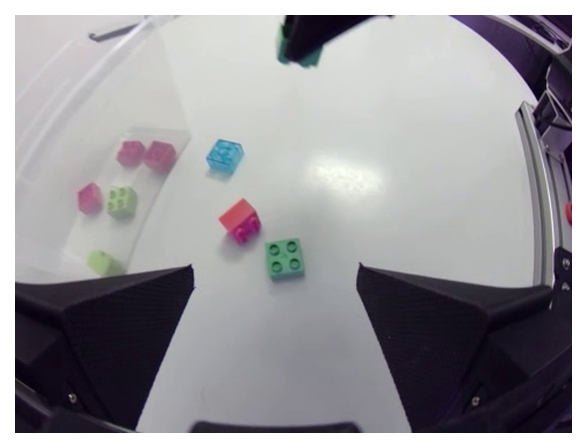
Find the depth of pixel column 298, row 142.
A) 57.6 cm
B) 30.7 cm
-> B)
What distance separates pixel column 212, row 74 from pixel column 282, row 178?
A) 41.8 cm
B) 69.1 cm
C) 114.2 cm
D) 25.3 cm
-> D)
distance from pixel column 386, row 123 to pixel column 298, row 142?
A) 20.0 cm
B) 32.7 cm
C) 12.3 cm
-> C)
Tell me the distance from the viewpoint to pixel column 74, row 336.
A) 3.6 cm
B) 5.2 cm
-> A)
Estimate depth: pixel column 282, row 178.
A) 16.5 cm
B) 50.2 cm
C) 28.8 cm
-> C)
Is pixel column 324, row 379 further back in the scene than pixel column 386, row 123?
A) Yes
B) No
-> B)
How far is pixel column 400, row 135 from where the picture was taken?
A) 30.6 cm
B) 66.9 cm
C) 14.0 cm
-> A)
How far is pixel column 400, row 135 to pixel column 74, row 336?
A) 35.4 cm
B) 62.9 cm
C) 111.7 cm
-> A)
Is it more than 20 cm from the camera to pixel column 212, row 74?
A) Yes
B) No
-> A)
